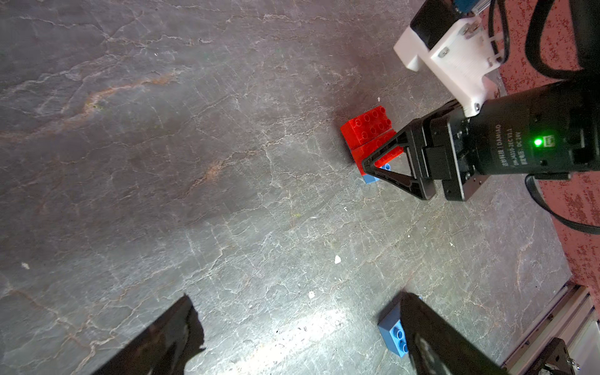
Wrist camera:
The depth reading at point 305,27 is 30.0 centimeters.
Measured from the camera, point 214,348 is 18.6 centimeters away.
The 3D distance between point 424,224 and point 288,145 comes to 23.9 centimeters.
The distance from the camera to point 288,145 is 25.4 centimeters.
